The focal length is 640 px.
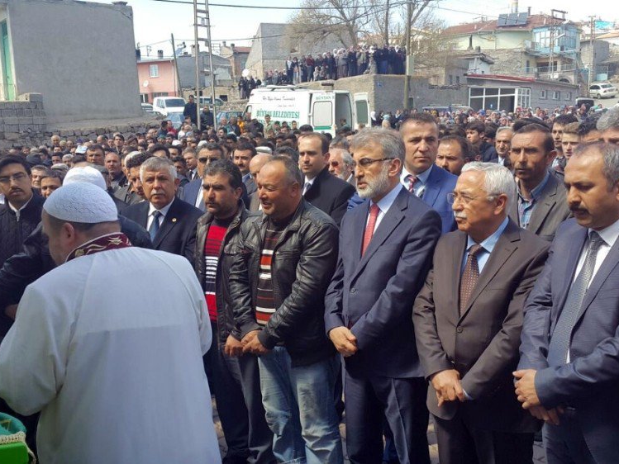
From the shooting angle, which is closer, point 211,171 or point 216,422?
point 211,171

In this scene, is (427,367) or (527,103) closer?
(427,367)

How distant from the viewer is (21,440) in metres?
2.36

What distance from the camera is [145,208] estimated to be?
17.7ft

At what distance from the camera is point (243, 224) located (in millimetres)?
4168

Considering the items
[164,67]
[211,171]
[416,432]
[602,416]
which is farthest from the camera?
[164,67]

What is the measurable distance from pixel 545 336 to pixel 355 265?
1.12 meters

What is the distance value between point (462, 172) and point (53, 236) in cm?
205

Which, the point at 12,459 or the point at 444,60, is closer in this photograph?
the point at 12,459

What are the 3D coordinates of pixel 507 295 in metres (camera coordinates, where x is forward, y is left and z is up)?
(3.15, -0.97, -0.31)

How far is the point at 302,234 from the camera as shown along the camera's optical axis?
3867mm

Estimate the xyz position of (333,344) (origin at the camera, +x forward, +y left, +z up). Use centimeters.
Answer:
(379, -14, -67)

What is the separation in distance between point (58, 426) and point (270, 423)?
170cm

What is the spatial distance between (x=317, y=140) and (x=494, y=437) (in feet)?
11.2

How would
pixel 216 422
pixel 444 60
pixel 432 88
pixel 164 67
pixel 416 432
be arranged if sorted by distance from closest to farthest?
1. pixel 416 432
2. pixel 216 422
3. pixel 432 88
4. pixel 444 60
5. pixel 164 67

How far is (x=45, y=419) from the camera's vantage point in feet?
8.26

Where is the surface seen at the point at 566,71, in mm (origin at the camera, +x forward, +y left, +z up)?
(57882, -23026, 14410)

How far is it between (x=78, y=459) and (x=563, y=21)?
74823mm

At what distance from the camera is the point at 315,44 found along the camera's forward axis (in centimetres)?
4767

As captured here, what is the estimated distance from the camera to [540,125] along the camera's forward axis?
15.9 ft

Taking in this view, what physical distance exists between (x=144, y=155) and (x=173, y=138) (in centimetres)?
1093

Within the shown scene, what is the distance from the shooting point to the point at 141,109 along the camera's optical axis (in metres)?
25.1

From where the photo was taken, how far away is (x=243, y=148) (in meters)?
7.46
